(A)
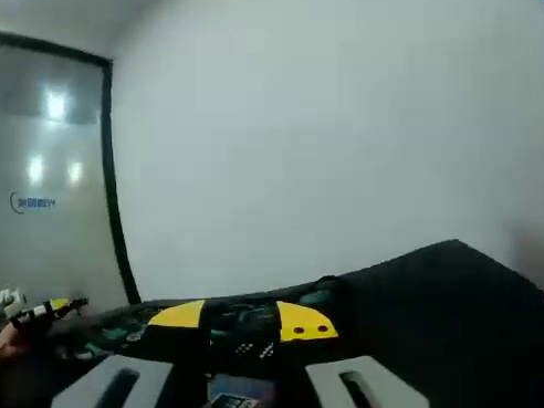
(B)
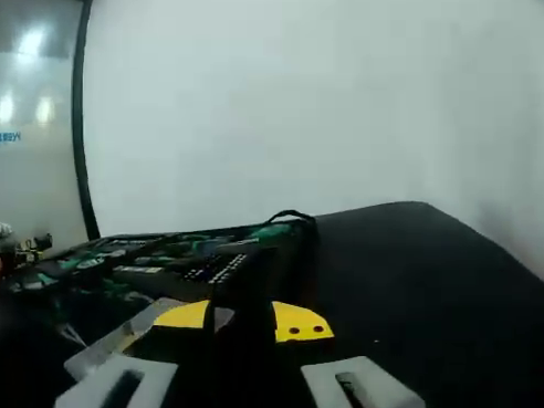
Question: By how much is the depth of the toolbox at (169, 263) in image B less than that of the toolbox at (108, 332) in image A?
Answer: 7.6 centimetres.

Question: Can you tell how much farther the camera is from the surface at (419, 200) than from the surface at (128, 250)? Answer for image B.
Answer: 11.3 centimetres.

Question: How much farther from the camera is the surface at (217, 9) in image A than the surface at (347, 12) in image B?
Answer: 28.2 centimetres.

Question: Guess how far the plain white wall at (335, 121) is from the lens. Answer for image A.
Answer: 55.9 centimetres.

